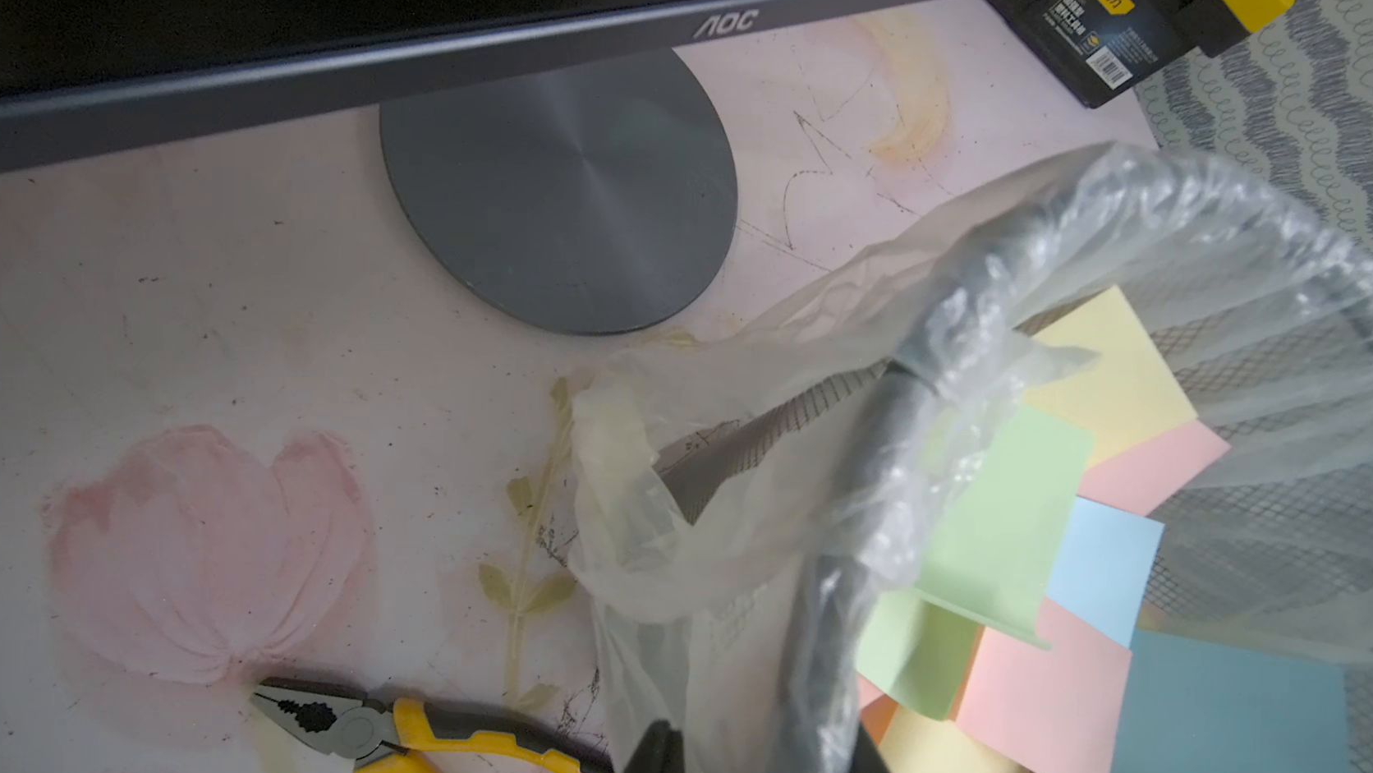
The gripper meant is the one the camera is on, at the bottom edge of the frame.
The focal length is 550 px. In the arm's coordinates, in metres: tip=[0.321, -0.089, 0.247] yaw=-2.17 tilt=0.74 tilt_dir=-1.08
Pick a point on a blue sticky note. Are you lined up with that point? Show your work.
Blue sticky note: at (1232, 742)
Spot straight below the gripper: (753, 750)
Gap right in the picture ~ 0.193 m
Gap up in the picture ~ -0.032 m
Picture right, in the arm's axes = (cos(yaw), sin(yaw)) = (cos(-2.17), sin(-2.17)) = (-0.564, -0.826)
Picture up, in the arm's axes = (-sin(yaw), cos(yaw)) = (0.826, -0.564)
Move = gap right * picture right + gap up * picture up = 0.193 * (-0.564, -0.826) + (-0.032) * (0.826, -0.564) = (-0.135, -0.141) m
Goal = tip + move = (0.321, -0.089) + (-0.135, -0.141) = (0.186, -0.230) m
Length of the move = sqrt((-0.135)**2 + (-0.141)**2) = 0.195 m
Lined up (within 0.02 m)? 0.195 >= 0.02, so no
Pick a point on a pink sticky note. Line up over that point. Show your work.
Pink sticky note: at (1040, 701)
Spot straight below the gripper: (753, 750)
Gap right in the picture ~ 0.119 m
Gap up in the picture ~ -0.015 m, ignoring height (the point only appears above the landing spot because of the viewpoint)
Picture right, in the arm's axes = (cos(yaw), sin(yaw)) = (cos(-2.17), sin(-2.17)) = (-0.564, -0.826)
Picture up, in the arm's axes = (-sin(yaw), cos(yaw)) = (0.826, -0.564)
Move = gap right * picture right + gap up * picture up = 0.119 * (-0.564, -0.826) + (-0.015) * (0.826, -0.564) = (-0.080, -0.090) m
Goal = tip + move = (0.321, -0.089) + (-0.080, -0.090) = (0.241, -0.179) m
Length of the move = sqrt((-0.080)**2 + (-0.090)**2) = 0.120 m
Lined up to begin with (within 0.02 m)? 0.120 >= 0.02, so no
